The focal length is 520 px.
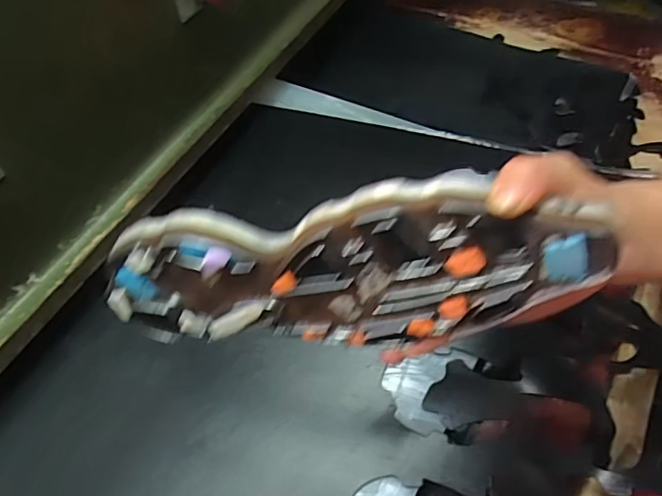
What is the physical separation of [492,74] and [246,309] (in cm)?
56.0

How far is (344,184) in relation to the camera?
0.551 metres

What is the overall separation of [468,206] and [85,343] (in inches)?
13.89

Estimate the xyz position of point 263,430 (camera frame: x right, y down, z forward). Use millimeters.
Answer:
(-53, 143, 404)

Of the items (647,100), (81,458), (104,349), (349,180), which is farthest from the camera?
(647,100)

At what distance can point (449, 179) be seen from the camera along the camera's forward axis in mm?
260

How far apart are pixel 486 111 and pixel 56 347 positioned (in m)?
0.557

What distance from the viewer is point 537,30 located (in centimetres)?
77.2

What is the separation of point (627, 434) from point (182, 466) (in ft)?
1.152

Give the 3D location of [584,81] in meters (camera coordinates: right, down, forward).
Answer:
(0.332, -0.220, 0.701)

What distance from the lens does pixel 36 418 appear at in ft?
1.347

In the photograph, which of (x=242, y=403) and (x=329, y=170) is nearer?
(x=242, y=403)

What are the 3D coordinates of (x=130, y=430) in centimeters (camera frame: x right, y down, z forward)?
(-16.0, 14.5, 40.6)

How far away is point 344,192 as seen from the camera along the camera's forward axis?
1.805ft

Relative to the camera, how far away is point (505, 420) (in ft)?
1.310

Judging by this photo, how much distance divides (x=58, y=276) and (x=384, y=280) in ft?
0.964

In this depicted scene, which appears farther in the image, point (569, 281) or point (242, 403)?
point (242, 403)

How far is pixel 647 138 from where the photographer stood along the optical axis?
2.101ft

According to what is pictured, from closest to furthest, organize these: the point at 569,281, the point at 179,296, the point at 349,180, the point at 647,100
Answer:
the point at 569,281 → the point at 179,296 → the point at 349,180 → the point at 647,100

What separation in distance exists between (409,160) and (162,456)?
0.376 m

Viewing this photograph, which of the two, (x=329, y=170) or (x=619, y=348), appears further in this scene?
(x=329, y=170)

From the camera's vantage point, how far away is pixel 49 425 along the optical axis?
40.8 cm

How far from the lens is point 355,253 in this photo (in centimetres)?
26.9
